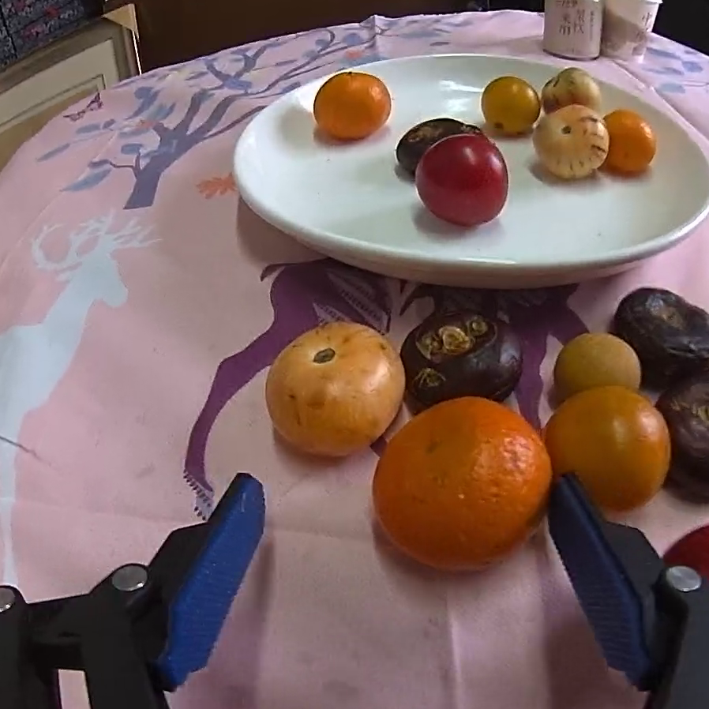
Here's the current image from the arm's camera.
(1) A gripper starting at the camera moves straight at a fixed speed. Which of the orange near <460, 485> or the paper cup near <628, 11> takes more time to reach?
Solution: the paper cup
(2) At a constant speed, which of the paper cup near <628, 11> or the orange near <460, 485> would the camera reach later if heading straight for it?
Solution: the paper cup
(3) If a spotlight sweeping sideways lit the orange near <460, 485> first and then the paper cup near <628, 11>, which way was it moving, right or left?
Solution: right
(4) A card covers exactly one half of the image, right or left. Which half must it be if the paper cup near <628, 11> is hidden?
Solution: right
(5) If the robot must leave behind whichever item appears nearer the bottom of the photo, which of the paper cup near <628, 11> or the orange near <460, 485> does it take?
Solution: the paper cup
